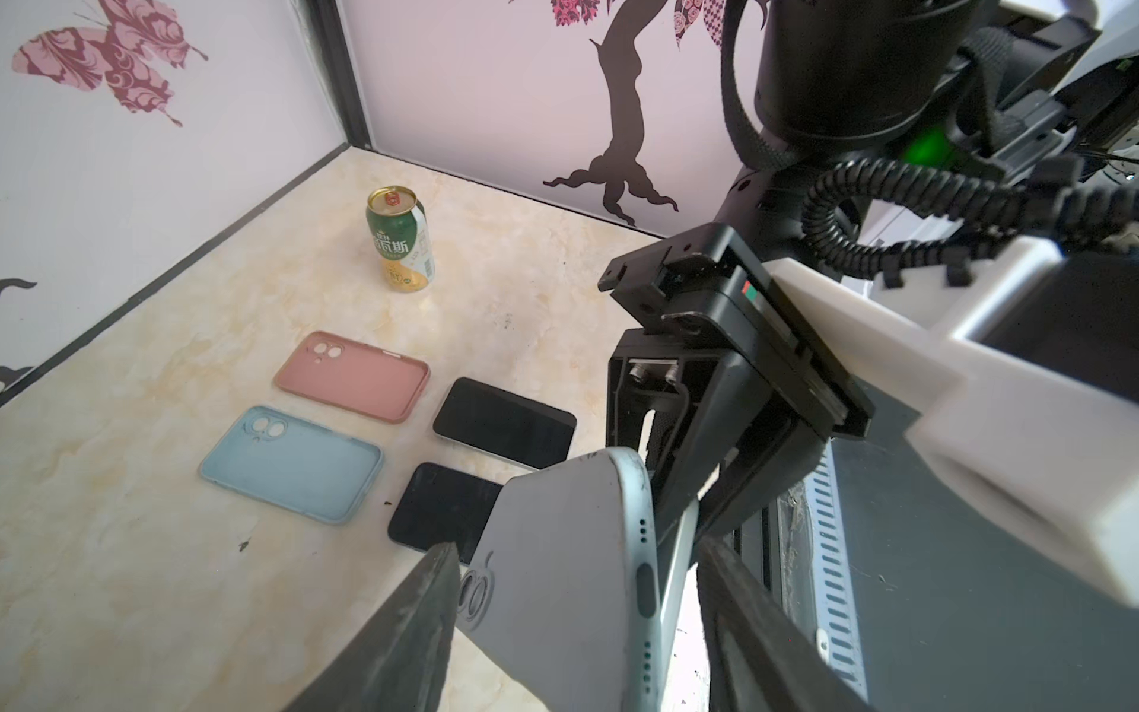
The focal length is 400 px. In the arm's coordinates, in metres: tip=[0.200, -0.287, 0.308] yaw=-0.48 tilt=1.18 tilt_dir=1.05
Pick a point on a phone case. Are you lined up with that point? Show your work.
Phone case: at (290, 463)
Spot straight below the gripper: (540, 663)
Offset right in the picture ≈ -0.249 m
Offset up in the picture ≈ 0.144 m
Picture right, in the arm's axes = (cos(yaw), sin(yaw)) = (cos(-0.48), sin(-0.48)) = (0.887, -0.462)
Picture up, in the arm's axes = (-sin(yaw), cos(yaw)) = (0.462, 0.887)
Move = offset right * picture right + offset up * picture up = -0.249 * (0.887, -0.462) + 0.144 * (0.462, 0.887) = (-0.154, 0.243) m
Goal = tip + move = (0.200, -0.287) + (-0.154, 0.243) = (0.046, -0.044) m
Distance to move = sqrt((-0.154)^2 + 0.243^2) = 0.288 m
Lined up (within 0.02 m)? 0.288 >= 0.02, so no
